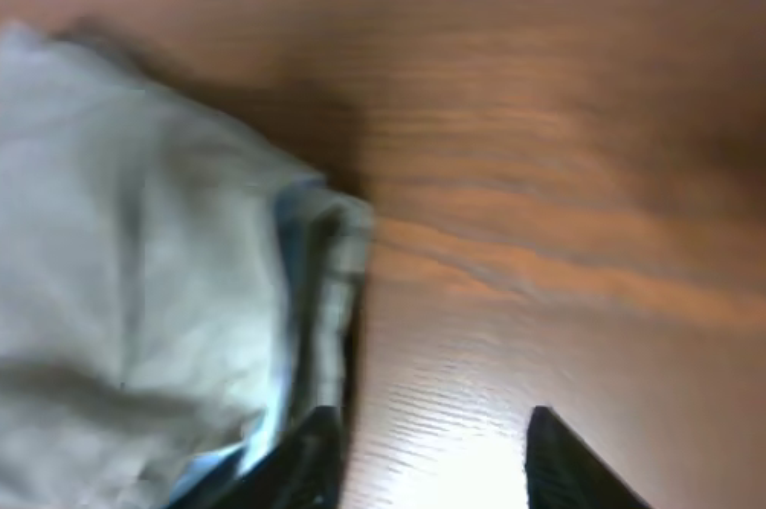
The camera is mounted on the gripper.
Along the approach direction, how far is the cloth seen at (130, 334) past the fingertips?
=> 160 millimetres
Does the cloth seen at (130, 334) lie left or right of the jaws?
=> left
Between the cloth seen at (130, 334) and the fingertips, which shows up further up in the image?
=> the cloth seen at (130, 334)
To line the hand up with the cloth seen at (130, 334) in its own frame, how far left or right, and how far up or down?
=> left 170 millimetres, then down 78 millimetres
